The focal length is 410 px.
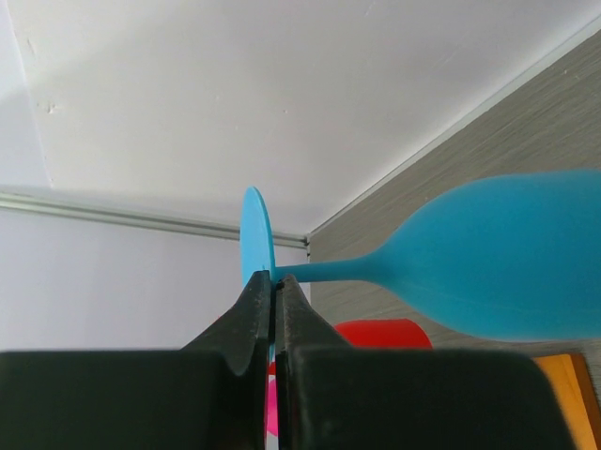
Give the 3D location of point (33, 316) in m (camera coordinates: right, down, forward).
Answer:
(-0.545, 0.187, 0.792)

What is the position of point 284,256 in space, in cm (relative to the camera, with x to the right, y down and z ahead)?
(-4.4, 8.3, 106.3)

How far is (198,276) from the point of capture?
95.9 cm

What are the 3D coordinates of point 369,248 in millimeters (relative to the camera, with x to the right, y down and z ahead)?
(127, 45, 763)

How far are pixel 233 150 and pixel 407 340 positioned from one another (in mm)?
468

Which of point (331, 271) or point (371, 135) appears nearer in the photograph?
point (331, 271)

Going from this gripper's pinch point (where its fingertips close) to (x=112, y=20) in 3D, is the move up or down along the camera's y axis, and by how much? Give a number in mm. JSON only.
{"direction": "up", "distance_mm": 249}

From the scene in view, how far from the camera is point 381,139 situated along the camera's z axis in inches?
25.89

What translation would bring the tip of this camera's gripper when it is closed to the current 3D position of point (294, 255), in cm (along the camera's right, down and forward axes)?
(-0.7, 6.1, 92.6)

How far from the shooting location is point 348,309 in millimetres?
806

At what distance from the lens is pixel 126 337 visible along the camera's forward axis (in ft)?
2.795

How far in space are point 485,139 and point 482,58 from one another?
0.102 metres

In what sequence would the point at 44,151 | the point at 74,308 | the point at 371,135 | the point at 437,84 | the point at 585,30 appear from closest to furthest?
the point at 585,30 < the point at 437,84 < the point at 371,135 < the point at 44,151 < the point at 74,308

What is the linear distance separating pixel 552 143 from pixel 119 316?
0.833 m

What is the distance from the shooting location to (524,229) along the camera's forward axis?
0.508 feet

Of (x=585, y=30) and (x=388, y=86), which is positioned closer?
(x=585, y=30)

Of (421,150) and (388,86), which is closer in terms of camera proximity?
(388,86)

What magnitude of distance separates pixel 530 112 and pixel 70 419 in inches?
22.11

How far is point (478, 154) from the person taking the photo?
0.554 meters

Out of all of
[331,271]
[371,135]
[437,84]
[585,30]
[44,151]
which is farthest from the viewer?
[44,151]

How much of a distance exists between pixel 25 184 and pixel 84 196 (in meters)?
0.111

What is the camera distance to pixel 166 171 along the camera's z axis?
0.755 metres

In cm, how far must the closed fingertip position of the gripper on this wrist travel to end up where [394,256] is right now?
4.9

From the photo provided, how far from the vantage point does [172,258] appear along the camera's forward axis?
947 mm

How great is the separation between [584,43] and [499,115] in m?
0.113

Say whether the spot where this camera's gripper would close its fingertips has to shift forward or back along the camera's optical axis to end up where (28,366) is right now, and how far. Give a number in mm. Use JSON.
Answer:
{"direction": "back", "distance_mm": 117}

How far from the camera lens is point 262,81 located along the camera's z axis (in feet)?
1.756
